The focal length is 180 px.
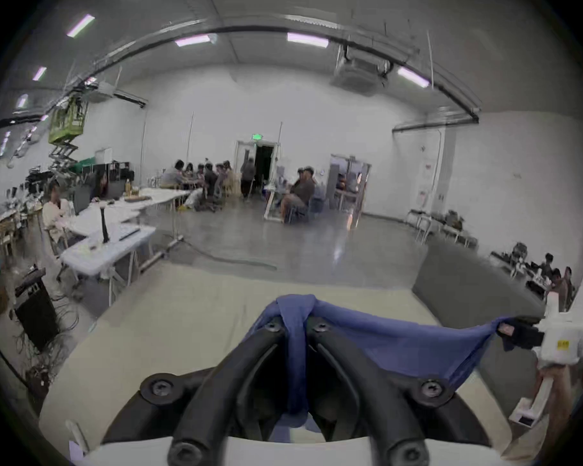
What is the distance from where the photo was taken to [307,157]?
6.281 m

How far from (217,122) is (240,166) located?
6.311 ft

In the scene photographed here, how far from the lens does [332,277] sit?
2.309 meters

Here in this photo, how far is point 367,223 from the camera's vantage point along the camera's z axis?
19.054 feet

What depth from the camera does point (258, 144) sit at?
6.016 m

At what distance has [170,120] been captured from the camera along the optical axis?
527.3cm

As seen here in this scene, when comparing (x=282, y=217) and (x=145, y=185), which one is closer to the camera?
(x=282, y=217)

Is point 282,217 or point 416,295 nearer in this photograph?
point 416,295

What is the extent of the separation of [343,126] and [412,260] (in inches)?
209.13

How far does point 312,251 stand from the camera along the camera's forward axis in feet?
9.854

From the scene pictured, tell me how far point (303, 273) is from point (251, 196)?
499.5 cm

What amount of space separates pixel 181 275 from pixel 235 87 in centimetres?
710.6

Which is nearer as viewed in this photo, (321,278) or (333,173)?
(321,278)

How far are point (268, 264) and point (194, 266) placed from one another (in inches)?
36.95

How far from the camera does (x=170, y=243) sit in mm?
2193

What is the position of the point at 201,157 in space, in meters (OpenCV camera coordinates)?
(-3.389, -2.842, 5.948)

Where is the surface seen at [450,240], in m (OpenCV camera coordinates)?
(1.073, 0.050, 0.930)

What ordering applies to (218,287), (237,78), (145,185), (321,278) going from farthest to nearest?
(145,185)
(237,78)
(321,278)
(218,287)

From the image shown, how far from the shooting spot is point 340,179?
676.9 cm

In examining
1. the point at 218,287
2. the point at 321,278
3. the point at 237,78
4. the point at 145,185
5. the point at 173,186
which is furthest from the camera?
the point at 145,185

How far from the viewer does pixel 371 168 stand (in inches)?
255.95

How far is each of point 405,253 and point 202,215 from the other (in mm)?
4762

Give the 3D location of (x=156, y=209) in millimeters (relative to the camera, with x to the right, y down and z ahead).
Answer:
(-3478, -606, 3853)
